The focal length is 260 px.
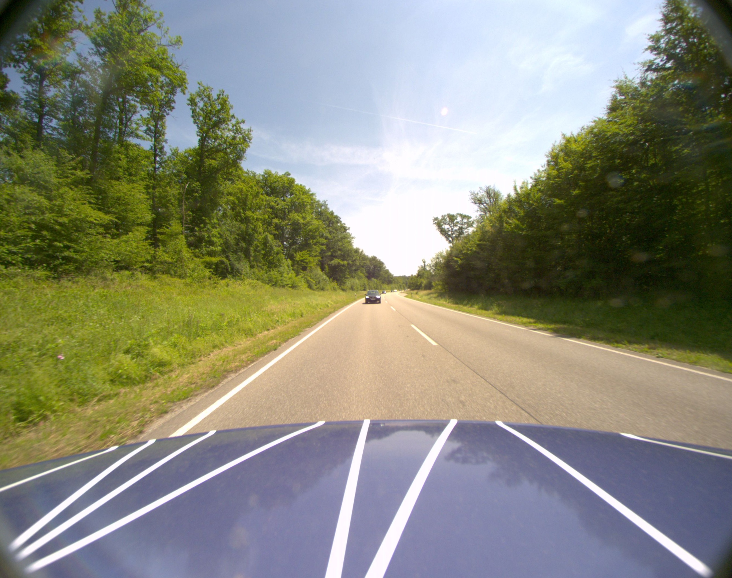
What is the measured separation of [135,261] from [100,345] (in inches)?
369

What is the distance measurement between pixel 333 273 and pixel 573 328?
66216 millimetres

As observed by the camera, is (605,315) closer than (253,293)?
Yes

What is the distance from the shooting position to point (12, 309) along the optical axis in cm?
617

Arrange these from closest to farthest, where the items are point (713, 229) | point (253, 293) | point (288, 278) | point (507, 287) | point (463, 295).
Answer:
point (713, 229) < point (253, 293) < point (507, 287) < point (463, 295) < point (288, 278)

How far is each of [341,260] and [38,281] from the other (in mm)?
63734

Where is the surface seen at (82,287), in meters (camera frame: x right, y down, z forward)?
(-10.21, -0.14, 9.21)

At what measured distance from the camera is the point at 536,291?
71.8 ft

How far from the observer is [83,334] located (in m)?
6.41

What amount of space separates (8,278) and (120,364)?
6.48 meters

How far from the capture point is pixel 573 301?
15.4m

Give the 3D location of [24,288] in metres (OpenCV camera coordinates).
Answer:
(-10.04, -0.10, 7.52)

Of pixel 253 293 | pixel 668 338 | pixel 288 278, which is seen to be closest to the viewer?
pixel 668 338

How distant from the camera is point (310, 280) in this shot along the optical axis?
4434 cm

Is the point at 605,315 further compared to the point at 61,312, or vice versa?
the point at 605,315

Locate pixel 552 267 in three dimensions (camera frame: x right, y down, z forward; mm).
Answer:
(14192, -1857, 19745)

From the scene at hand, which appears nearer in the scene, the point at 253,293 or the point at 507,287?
the point at 253,293

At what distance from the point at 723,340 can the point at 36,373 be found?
14516mm

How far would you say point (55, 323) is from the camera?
6.33m

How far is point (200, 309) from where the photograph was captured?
11.6 metres

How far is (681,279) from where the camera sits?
12.1 metres

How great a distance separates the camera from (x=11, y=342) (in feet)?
16.8

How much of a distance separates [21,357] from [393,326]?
33.0 feet
